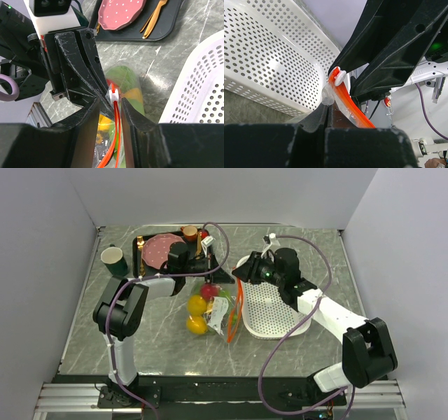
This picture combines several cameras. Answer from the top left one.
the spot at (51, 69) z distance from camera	171 mm.
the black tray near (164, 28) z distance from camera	347 mm.
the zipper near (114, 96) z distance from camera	162 mm.
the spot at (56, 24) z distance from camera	169 mm.
